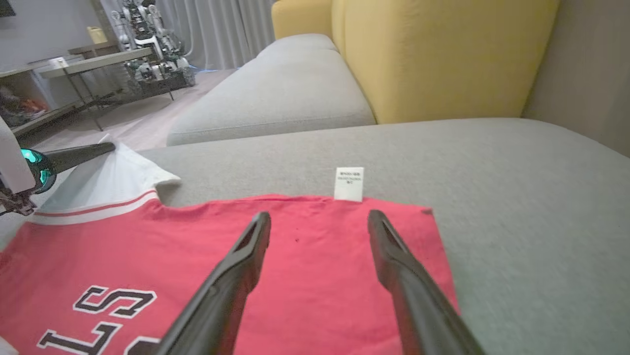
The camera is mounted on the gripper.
Question: Of the small white label at pixel (349, 183) and point (131, 23), which is a longer way from the camera?
Answer: Point (131, 23).

Question: How far is point (44, 179) located from the small white label at pixel (349, 183)?
Answer: Roughly 34.0 centimeters.

Question: What's the depth to point (380, 238)?
Answer: Roughly 9.2 centimeters.

Question: Can you tell me which is farther away, point (552, 221) or point (301, 140)?
Answer: Point (301, 140).

Question: Between point (380, 238) and point (103, 125), how far is it?
Answer: Roughly 253.4 centimeters.

Question: Distance of point (103, 125) from the lens?
Answer: Roughly 187.5 centimeters.

Question: If you stretched a string from point (391, 192) straight to point (131, 23), how long would it be?
Answer: Roughly 311.9 centimeters.

